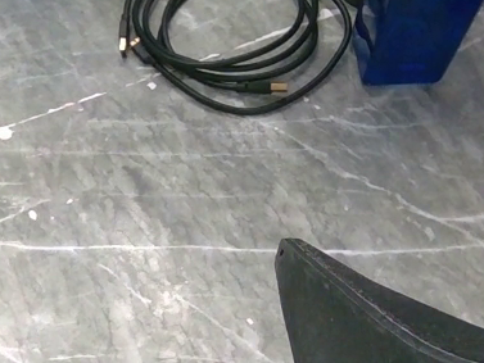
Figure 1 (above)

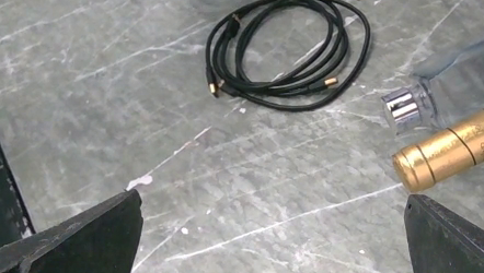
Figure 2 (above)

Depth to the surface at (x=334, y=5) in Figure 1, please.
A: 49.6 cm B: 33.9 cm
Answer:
A
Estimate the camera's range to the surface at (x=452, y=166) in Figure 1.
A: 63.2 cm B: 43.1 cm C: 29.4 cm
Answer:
B
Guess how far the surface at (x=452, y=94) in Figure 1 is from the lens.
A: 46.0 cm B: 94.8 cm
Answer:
A
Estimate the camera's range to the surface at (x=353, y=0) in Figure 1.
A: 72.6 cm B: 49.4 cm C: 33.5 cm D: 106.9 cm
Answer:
B
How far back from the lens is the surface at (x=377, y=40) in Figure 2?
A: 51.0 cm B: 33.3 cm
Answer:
A
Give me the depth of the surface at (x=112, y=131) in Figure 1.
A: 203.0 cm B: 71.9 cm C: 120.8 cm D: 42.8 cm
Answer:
D
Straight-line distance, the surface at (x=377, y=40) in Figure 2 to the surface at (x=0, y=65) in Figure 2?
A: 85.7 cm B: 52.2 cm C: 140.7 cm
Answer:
B
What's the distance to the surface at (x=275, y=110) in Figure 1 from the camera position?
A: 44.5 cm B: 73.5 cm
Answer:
A
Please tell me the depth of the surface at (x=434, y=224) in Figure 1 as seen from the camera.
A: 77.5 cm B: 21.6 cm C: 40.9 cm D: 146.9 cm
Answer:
C
